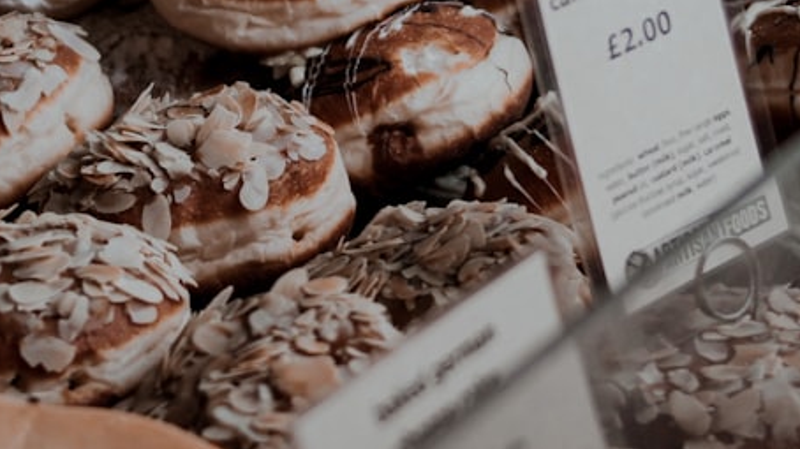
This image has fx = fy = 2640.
1. Give me the depth of the surface at column 420, row 263.
A. 40.9 cm
B. 76.8 cm
C. 21.8 cm
D. 144.3 cm
B. 76.8 cm
2. Depth reading at the price tag near column 651, row 95?
A. 72.9 cm
B. 44.1 cm
A. 72.9 cm
3. Find the distance between the surface at column 252, row 159 and the camera.
A. 79.8 cm
B. 142.5 cm
A. 79.8 cm
